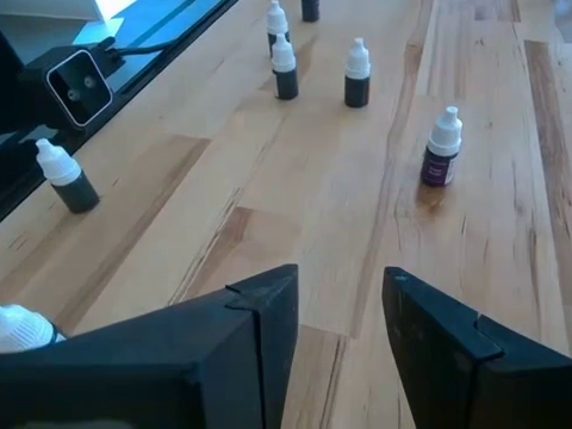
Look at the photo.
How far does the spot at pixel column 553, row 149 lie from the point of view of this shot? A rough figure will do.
24 centimeters
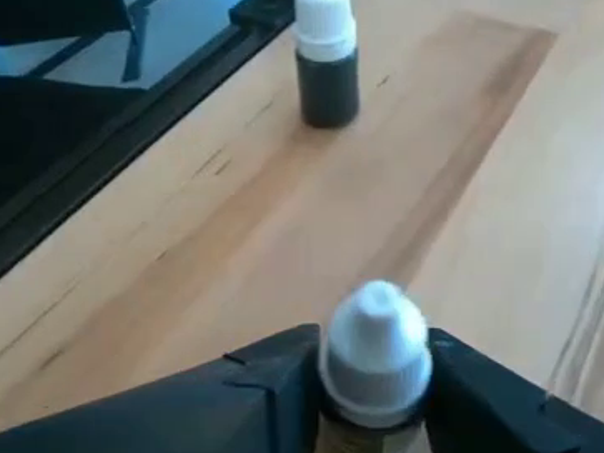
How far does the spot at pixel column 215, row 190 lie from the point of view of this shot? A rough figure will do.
16 centimeters
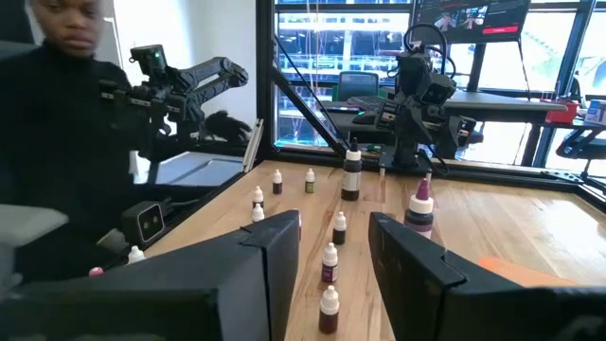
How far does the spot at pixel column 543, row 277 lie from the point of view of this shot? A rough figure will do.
39 centimeters
